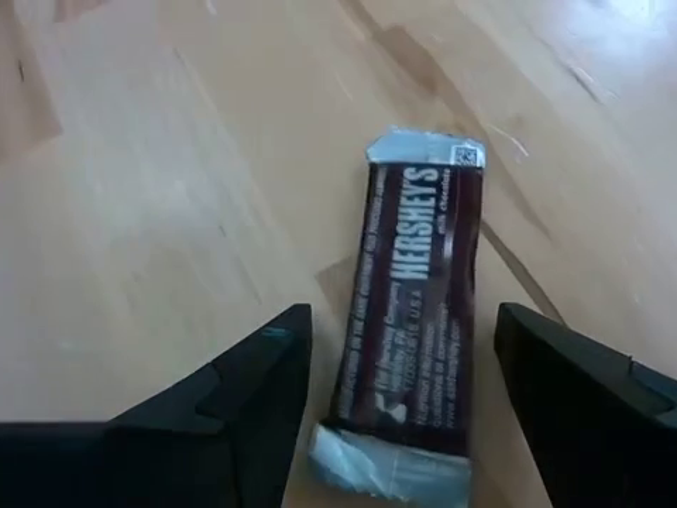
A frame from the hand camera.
Please estimate the fingertips' distance from the dark brown foil-ended chocolate bar. Reply in plain English.
It's 35 mm.
